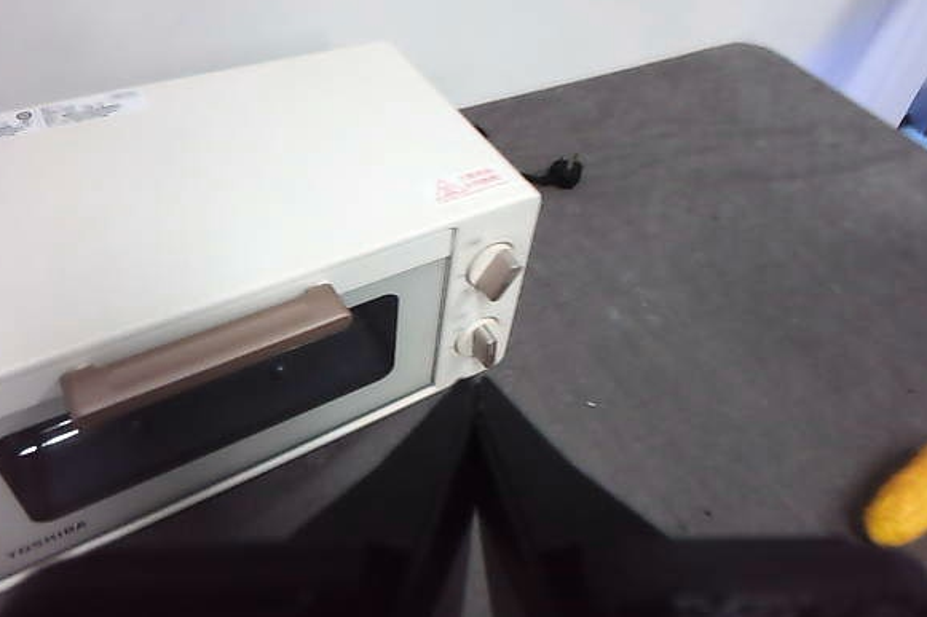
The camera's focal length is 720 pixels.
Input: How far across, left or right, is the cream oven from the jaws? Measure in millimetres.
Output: Probably 131mm left.
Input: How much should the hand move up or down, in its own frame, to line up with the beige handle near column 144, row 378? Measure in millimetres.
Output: You'd move 99mm down.
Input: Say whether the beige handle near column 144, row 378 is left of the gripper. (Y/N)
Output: Y
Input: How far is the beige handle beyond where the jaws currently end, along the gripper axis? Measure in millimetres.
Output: The beige handle is 181mm ahead.
